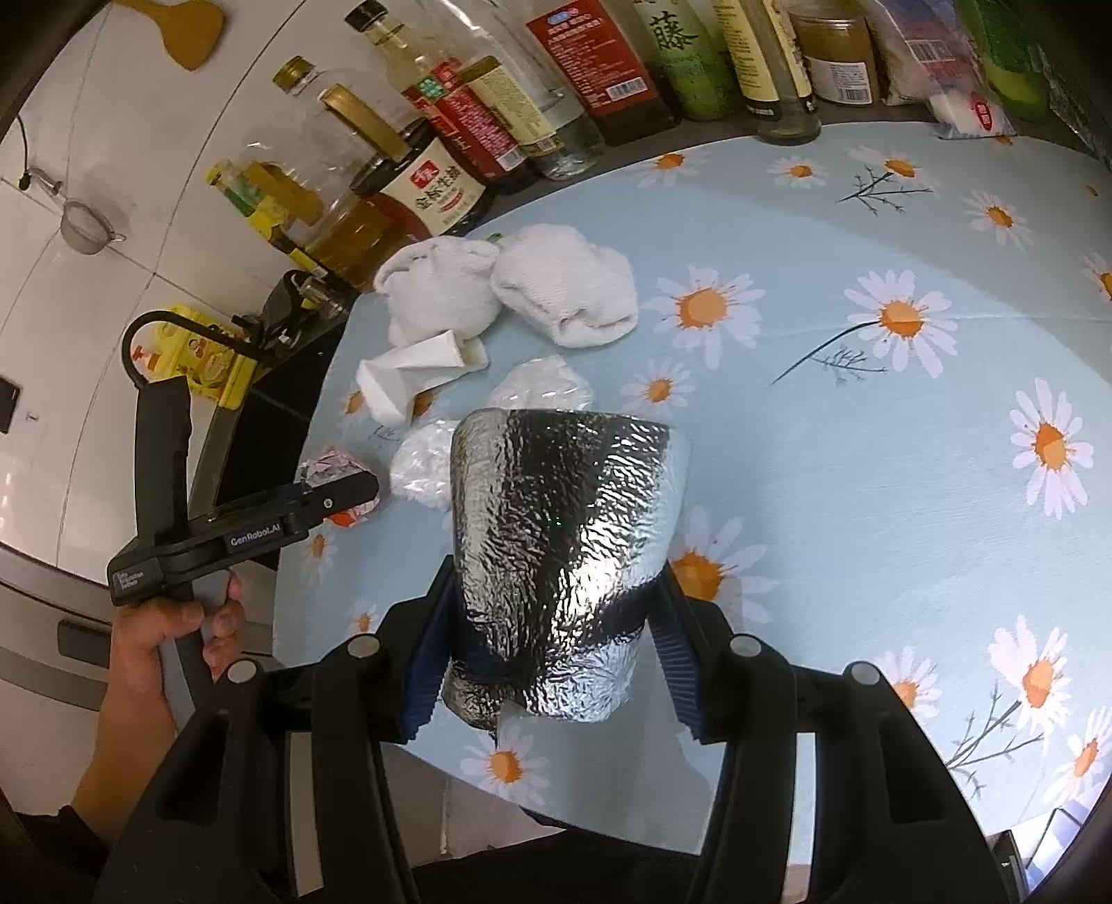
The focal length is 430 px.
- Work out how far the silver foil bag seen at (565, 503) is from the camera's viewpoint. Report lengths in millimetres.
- The distance between the lens and the silver foil bag seen at (565, 503) is 97 millimetres.
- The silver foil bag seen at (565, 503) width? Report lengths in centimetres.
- The width of the silver foil bag seen at (565, 503) is 4.9 centimetres.
